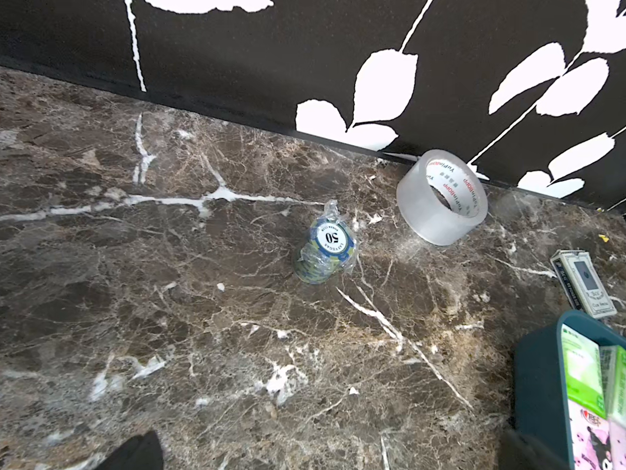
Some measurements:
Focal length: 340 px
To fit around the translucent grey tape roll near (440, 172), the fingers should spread 92 millimetres.
